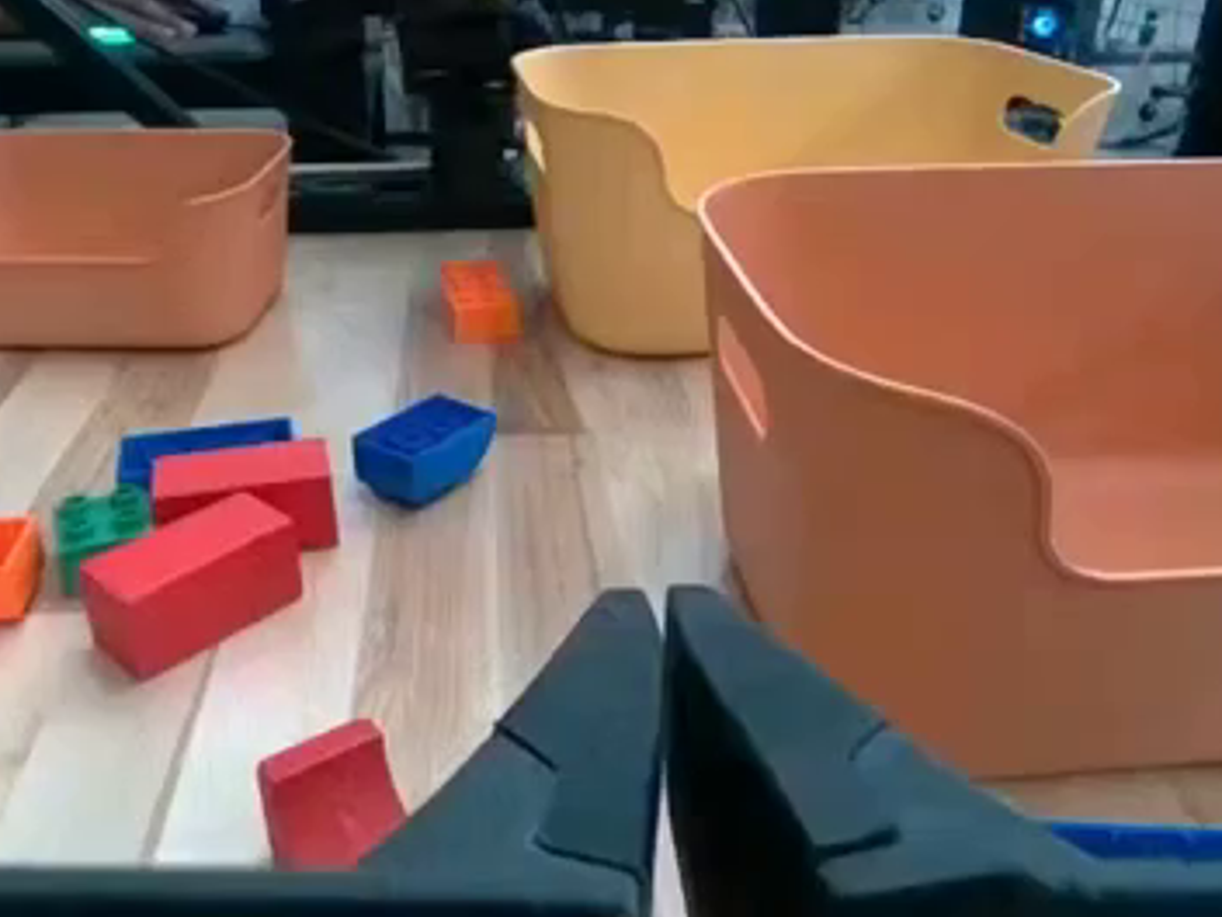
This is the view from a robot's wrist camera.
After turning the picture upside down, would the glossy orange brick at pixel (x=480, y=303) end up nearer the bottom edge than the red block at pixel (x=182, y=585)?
yes
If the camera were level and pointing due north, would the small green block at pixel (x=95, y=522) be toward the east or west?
west
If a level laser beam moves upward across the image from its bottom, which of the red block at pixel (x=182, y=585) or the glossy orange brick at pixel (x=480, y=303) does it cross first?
the red block
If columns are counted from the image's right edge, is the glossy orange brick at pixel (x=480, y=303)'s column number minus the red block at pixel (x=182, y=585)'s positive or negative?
negative
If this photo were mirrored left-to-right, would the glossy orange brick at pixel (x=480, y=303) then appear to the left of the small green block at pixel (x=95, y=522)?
yes
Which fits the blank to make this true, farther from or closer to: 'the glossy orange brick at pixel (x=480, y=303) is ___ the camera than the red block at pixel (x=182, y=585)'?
farther from
